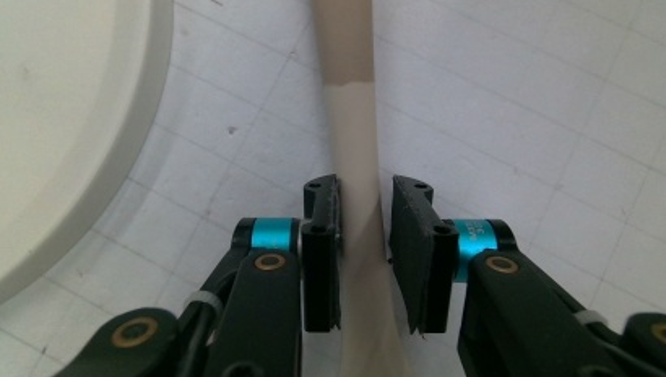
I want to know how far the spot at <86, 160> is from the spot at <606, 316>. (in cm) 16.5
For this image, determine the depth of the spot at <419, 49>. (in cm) 11.6
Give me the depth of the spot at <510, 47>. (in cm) 11.6
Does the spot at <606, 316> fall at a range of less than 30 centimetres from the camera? yes
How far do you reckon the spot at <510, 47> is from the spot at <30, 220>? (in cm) 15.8
